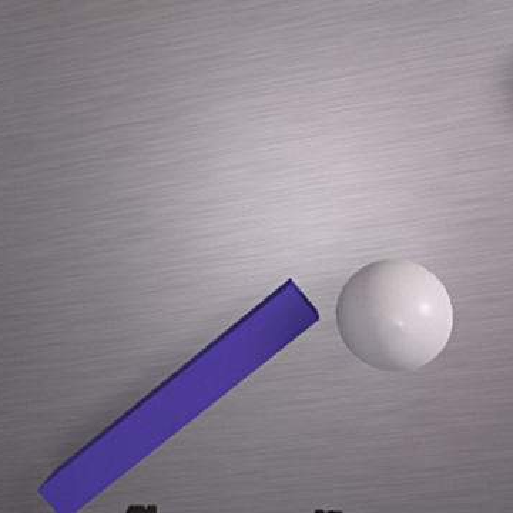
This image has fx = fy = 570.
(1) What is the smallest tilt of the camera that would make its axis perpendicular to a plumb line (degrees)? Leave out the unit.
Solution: 83
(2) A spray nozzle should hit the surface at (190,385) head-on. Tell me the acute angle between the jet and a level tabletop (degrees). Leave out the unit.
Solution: 90
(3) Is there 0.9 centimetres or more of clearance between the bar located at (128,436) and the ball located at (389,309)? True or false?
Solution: false
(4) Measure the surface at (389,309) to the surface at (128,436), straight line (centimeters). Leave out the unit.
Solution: 11.3
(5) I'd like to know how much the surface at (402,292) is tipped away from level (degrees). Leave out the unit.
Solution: 34
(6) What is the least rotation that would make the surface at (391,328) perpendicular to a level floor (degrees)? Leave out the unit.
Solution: 79
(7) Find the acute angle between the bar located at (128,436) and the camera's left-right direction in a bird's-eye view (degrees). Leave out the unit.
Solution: 40
